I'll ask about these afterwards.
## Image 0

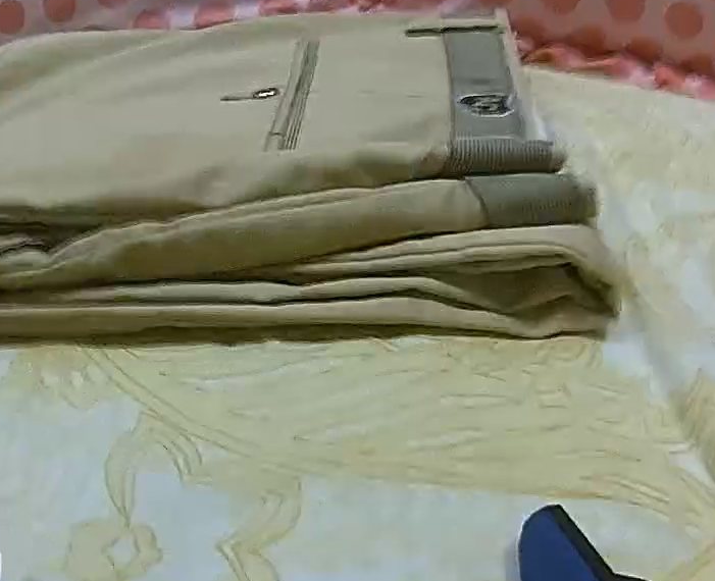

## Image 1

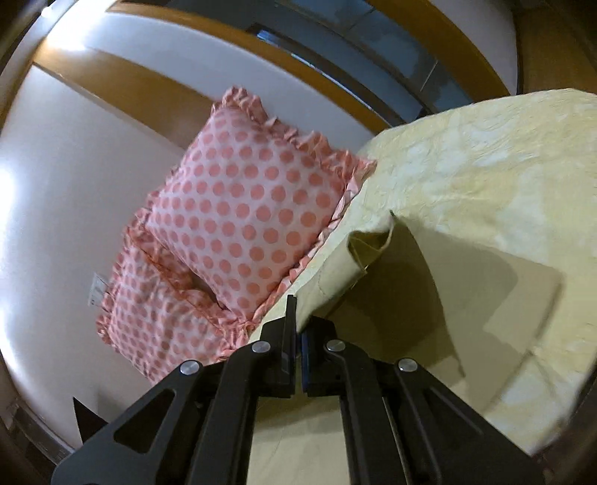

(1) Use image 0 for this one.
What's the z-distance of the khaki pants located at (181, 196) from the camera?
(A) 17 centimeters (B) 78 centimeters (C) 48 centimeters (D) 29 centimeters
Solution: A
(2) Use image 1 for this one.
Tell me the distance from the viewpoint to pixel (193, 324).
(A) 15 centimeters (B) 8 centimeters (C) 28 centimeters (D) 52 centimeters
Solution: D
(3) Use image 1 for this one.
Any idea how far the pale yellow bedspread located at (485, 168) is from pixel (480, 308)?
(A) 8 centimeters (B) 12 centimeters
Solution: B
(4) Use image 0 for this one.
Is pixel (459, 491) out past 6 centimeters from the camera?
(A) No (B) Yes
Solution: B
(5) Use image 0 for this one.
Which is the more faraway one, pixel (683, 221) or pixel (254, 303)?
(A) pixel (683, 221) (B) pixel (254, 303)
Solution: A
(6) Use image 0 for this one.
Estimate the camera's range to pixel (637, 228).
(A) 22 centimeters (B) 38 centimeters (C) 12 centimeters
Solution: A
